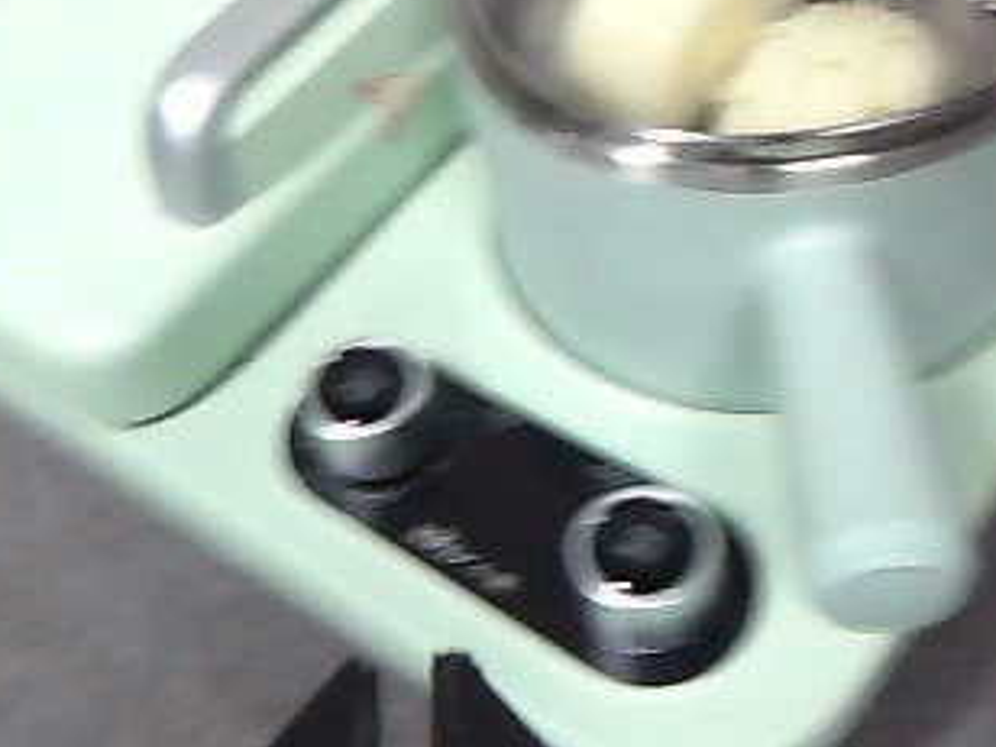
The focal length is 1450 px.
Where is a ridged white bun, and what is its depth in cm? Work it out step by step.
Position in the image: (832, 72)
Edge pixels: (735, 71), (945, 58)
Size in pixels = sqrt((945 - 735)^2 + (71 - 58)^2) = 210 px
Real size ≈ 4.8 cm
Depth = focal length * real size / size in pixels = 1450 * 4.8 / 210 = 33.1 cm
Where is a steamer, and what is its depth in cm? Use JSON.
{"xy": [761, 250], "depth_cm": 31.4}
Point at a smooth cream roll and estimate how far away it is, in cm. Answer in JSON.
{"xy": [671, 17], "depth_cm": 35.7}
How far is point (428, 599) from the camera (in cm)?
34.7
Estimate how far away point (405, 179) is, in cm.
42.8
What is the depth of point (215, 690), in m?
0.403
